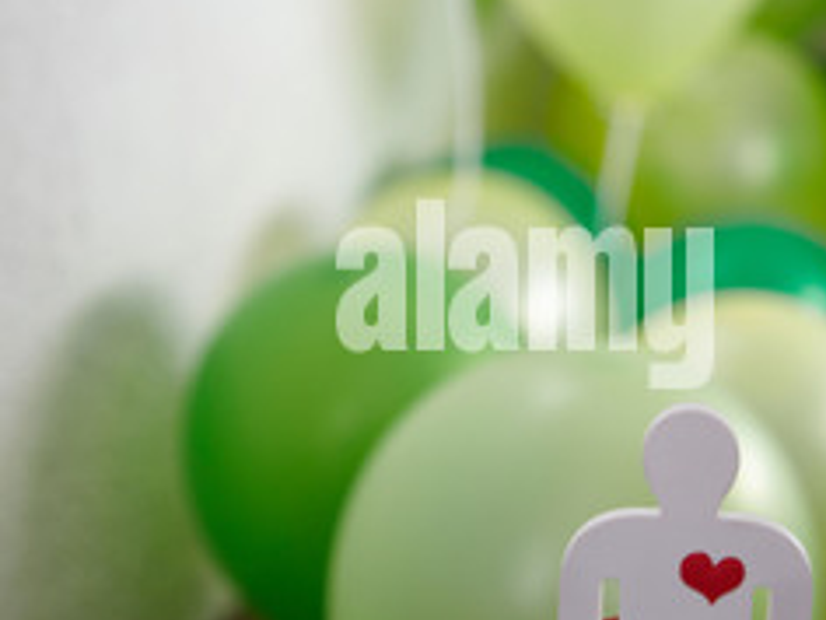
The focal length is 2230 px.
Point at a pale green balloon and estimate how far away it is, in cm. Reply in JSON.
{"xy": [509, 506], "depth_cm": 93.0}
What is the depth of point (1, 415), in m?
1.02
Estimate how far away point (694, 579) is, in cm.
70.3
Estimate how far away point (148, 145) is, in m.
1.12
